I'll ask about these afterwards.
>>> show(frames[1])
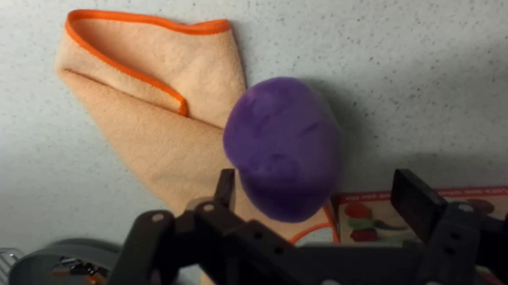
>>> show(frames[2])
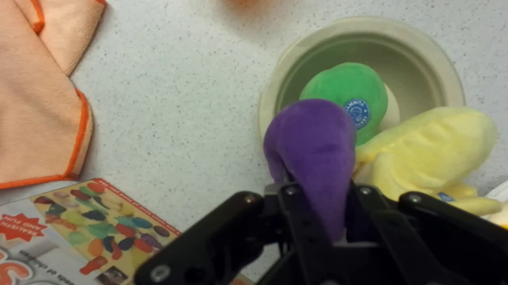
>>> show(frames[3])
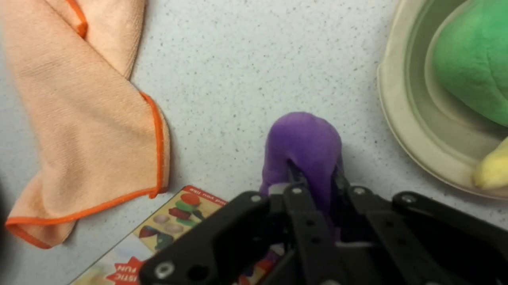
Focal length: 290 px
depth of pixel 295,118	15.9 centimetres
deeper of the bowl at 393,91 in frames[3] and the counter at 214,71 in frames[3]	The counter
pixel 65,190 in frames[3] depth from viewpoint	25.1 centimetres
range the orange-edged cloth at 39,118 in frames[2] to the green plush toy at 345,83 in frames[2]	27.5 centimetres
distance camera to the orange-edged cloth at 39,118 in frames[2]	27.4 centimetres
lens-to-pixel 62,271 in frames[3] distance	31.4 centimetres
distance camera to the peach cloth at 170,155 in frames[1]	21.7 centimetres
